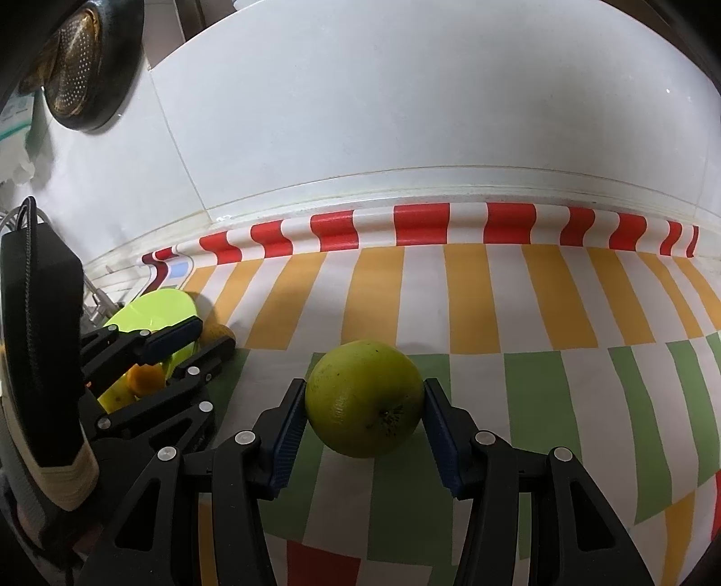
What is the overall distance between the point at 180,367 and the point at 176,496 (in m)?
0.098

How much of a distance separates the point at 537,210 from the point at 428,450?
19.3 centimetres

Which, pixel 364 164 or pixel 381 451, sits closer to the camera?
pixel 381 451

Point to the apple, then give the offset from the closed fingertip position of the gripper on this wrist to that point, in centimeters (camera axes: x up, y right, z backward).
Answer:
(364, 398), offset (0.6, -0.1, 3.6)

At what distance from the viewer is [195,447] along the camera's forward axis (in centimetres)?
9.5

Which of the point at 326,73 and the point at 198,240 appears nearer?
the point at 326,73

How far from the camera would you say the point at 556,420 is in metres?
0.112

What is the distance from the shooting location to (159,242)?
29.6cm

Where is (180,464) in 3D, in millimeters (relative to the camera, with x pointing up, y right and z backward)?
(-46, -56, -60)

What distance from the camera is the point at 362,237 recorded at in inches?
9.41

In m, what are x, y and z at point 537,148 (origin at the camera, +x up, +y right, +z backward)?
(0.133, 0.142, -0.167)

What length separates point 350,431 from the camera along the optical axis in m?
0.093

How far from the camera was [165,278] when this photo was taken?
0.311m

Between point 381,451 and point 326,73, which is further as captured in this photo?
point 326,73

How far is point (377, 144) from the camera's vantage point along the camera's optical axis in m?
0.196

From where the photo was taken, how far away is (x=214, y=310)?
0.760 feet

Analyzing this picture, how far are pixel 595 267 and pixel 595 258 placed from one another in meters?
0.013

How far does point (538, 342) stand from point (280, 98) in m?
0.262
